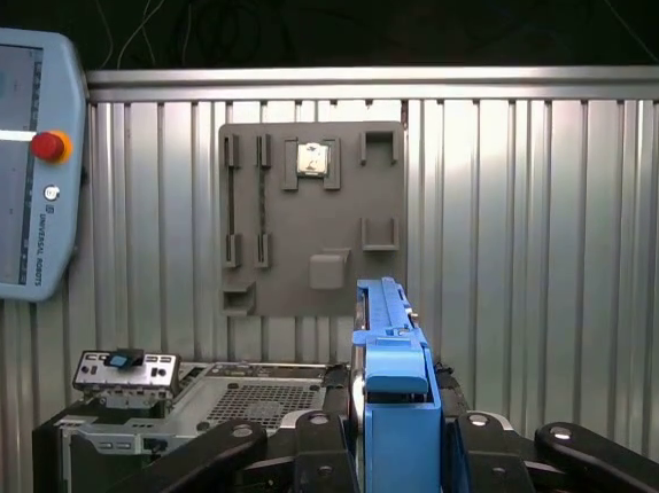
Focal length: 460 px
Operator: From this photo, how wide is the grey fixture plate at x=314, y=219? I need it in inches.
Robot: 8.1 in
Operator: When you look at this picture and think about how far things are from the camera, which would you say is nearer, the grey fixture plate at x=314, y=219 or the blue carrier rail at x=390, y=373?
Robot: the blue carrier rail
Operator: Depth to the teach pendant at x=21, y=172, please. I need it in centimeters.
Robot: 49.4 cm
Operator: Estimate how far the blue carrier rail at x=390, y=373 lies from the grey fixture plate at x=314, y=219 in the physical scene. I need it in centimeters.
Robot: 39.1 cm
